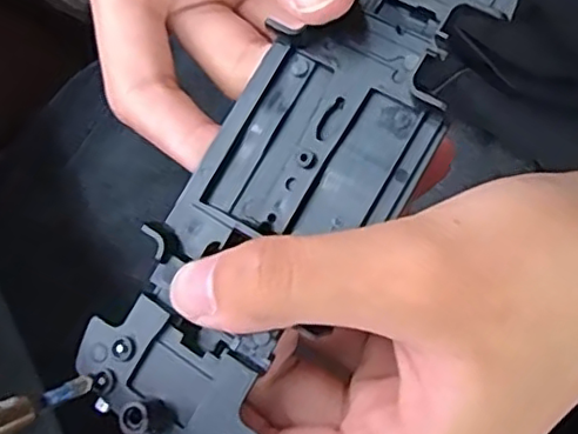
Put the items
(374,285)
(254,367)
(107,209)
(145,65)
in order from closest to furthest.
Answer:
(374,285)
(254,367)
(145,65)
(107,209)

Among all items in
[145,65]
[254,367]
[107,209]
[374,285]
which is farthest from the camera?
[107,209]

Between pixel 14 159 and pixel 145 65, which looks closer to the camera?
pixel 145 65

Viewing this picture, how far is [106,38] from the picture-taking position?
0.174 metres

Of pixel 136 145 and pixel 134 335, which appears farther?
pixel 136 145

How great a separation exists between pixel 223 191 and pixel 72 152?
262 millimetres

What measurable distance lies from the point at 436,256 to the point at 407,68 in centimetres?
4.7

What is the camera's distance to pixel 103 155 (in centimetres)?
39.5

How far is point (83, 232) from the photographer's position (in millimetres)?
391

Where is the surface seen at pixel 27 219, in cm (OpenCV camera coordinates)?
(-14.2, 0.1, 39.3)

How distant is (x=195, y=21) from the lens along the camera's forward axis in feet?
0.603

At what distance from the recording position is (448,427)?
5.27 inches

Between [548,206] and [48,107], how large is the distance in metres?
0.362

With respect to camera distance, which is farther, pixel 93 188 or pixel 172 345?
pixel 93 188

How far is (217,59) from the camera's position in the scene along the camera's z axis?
0.593 ft

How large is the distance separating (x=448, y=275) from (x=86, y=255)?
0.301m

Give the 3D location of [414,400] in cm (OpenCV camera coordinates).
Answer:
(2.5, 3.6, 13.9)

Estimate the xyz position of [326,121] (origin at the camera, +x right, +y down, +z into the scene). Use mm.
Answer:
(8, -22, 158)

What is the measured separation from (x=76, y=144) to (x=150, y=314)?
0.268 metres

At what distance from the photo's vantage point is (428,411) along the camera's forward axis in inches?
5.38

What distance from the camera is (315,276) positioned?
0.131 m

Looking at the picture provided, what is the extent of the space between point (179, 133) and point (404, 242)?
0.219 ft

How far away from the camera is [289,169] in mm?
158
